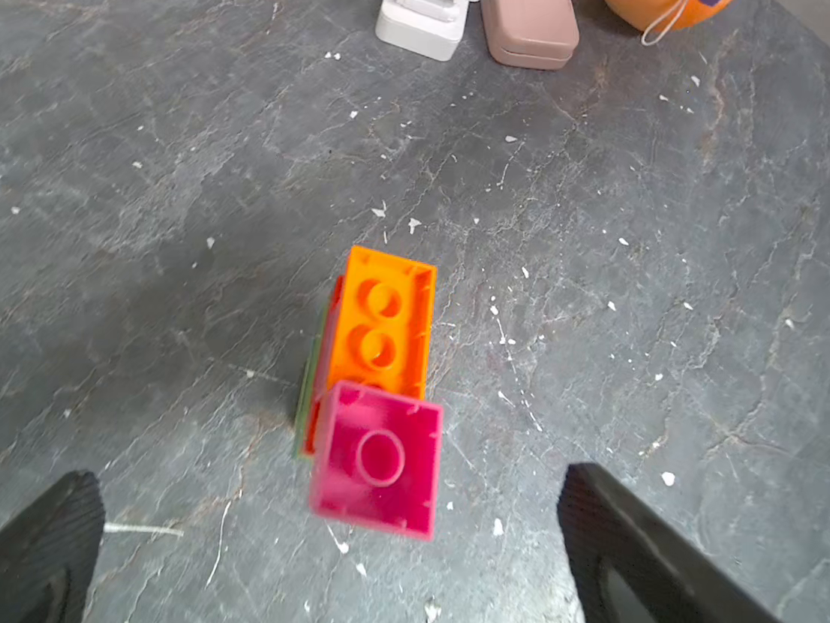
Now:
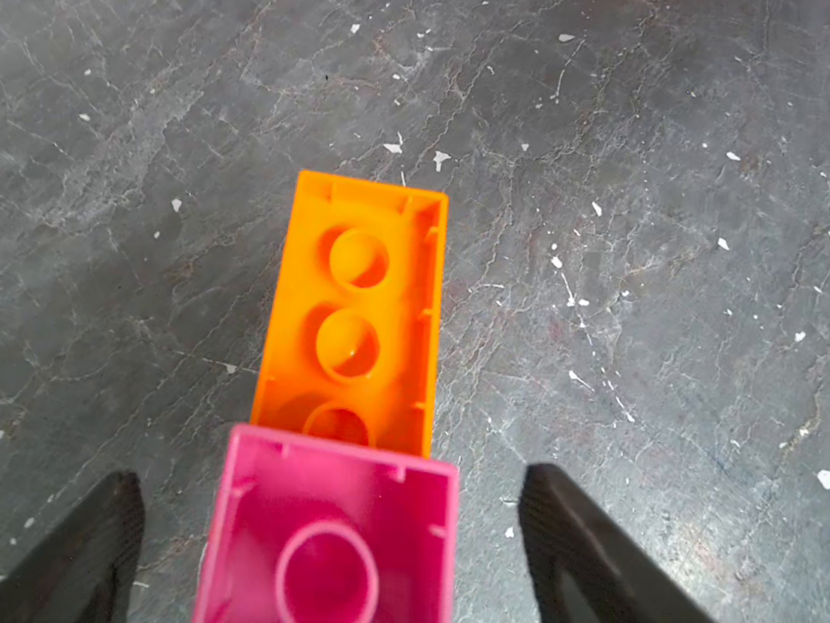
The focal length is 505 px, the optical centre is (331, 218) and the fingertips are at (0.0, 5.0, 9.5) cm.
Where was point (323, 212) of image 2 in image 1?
[361, 271]
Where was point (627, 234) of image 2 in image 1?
[545, 293]
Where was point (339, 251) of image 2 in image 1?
[373, 295]
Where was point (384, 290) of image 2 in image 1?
[398, 320]
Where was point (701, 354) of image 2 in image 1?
[590, 385]
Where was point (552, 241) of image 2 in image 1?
[492, 294]
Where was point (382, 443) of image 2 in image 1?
[404, 394]
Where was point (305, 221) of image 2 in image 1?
[351, 275]
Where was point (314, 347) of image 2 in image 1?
[359, 349]
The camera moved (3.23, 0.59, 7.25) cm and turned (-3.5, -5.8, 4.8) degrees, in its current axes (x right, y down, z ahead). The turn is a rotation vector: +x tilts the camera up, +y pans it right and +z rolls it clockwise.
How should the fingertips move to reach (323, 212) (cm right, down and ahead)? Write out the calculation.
Same point in image 1: (361, 271)
Lens distortion: small
Corrected for the turn = (361, 271) rotated by (3.5, 5.8, -4.8) degrees = (416, 236)
Parallax in x = 416 − 323 = 93 px
Pixels from centre = 416 − 331 = 85 px
Depth = (focal length × move right − pixels from centre × move ahead) ÷ parallax = (505 × 3.23 − 85 × 7.25) ÷ 93 = (1631.15 − 616.25) ÷ 93 = 1014.9 ÷ 93 = 10.9 cm
Right of the camera = (x − centre x) × depth ÷ focal length = (323 − 331) × 10.9 ÷ 505 = -0.2 cm
Down from the camera = (y − centre y) × depth ÷ focal length = (212 − 218) × 10.9 ÷ 505 = -0.1 cm
From the fingertips = (right, down, depth) − fingertips = (-0.2, -0.1, 10.9) − (0.0, 5.0, 9.5) = (-0.2, -5.1, 1.4) cm
Between the fingers? no
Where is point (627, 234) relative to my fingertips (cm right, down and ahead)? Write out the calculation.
Same point in image 1: (545, 293)
Lens distortion: small
Corrected for the turn = (545, 293) rotated by (3.5, 5.8, -4.8) degrees = (611, 244)
Parallax in x = 611 − 627 = -16 px
Pixels from centre = 611 − 331 = 280 px
Depth = (focal length × move right − pixels from centre × move ahead) ÷ parallax = (505 × 3.23 − 280 × 7.25) ÷ (-16) = (1631.15 − 2030) ÷ (-16) = -398.85 ÷ (-16) = 24.9 cm
Right of the camera = (x − centre x) × depth ÷ focal length = (627 − 331) × 24.9 ÷ 505 = 14.6 cm
Down from the camera = (y − centre y) × depth ÷ focal length = (234 − 218) × 24.9 ÷ 505 = 0.8 cm
From the fingertips = (right, down, depth) − fingertips = (14.6, 0.8, 24.9) − (0.0, 5.0, 9.5) = (14.6, -4.2, 15.4) cm
Between the fingers? no
